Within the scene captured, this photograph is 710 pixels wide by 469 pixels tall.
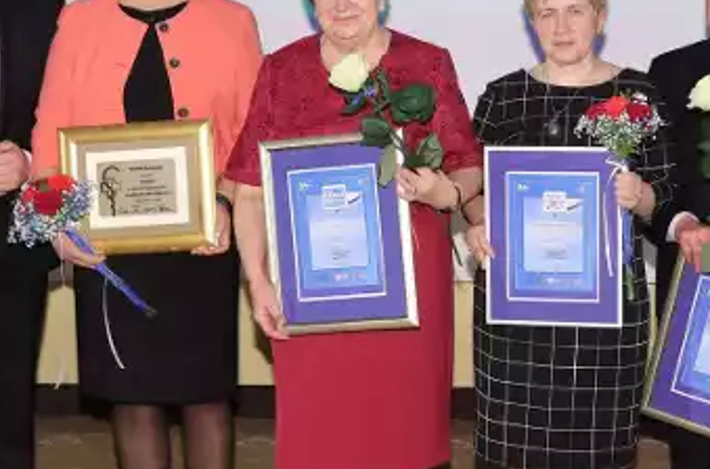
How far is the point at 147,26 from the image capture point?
4.15 m

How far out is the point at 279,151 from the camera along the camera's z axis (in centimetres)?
382

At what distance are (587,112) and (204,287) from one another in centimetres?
110

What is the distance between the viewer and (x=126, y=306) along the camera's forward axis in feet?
13.9

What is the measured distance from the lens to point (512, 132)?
3.89 metres

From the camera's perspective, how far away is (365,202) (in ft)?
12.5

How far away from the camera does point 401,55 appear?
385 centimetres

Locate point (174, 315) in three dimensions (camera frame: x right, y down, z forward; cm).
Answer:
(-45, 20, 423)

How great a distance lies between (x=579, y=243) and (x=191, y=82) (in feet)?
3.45

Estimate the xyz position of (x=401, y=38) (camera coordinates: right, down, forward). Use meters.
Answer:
(0.11, -0.46, 3.91)

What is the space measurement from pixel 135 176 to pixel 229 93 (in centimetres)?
31

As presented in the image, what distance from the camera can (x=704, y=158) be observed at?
394 cm

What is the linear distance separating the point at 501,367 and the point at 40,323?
4.36ft

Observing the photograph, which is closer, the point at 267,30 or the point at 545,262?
the point at 545,262

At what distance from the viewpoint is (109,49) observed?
4147mm

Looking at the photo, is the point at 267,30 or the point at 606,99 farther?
the point at 267,30

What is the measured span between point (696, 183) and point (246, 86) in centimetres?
114

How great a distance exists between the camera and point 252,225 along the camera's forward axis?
3.97 meters

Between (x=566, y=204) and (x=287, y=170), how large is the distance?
2.10 ft

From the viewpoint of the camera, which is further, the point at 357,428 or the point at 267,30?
the point at 267,30

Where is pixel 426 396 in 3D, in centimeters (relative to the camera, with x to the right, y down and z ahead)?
(17, 39, 397)
